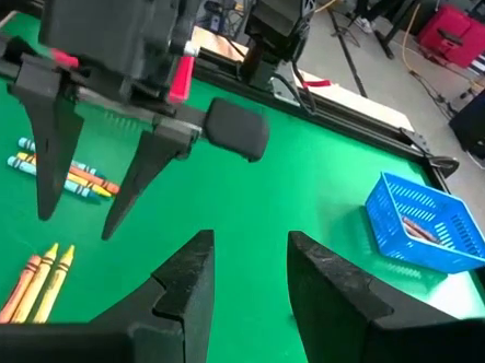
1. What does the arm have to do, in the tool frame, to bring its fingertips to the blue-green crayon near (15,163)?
Go 20.3 cm left, 3.7 cm down and 21.7 cm forward.
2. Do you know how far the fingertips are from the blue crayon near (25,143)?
roughly 31.7 cm
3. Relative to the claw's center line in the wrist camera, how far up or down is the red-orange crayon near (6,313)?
Jog 11.2 cm down.
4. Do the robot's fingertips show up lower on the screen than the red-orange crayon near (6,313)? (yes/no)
No.
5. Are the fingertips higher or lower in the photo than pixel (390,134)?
In the photo, the fingertips appear lower than pixel (390,134).
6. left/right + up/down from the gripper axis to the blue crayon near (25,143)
To center the blue crayon near (25,143) on the tool axis, the gripper moves 20.4 cm left and 2.4 cm down.
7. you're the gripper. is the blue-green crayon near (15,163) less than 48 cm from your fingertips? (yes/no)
yes
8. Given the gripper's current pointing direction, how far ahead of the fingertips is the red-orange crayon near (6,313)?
Estimated 10.4 cm.
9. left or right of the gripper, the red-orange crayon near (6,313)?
Pretty sure it's left.
